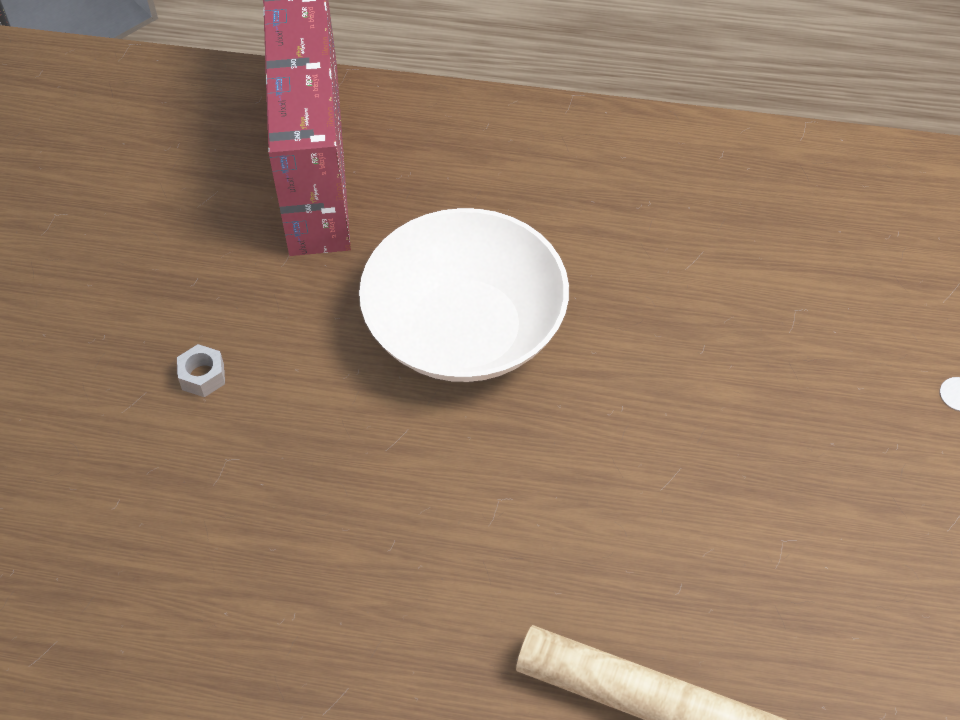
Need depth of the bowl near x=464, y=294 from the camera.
86.3 cm
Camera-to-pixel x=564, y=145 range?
93.6 cm
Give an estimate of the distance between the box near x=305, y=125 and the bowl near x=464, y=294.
14.2 cm
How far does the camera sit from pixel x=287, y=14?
86.7 cm
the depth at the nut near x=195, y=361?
83.5 cm
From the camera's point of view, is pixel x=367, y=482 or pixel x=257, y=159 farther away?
pixel x=257, y=159
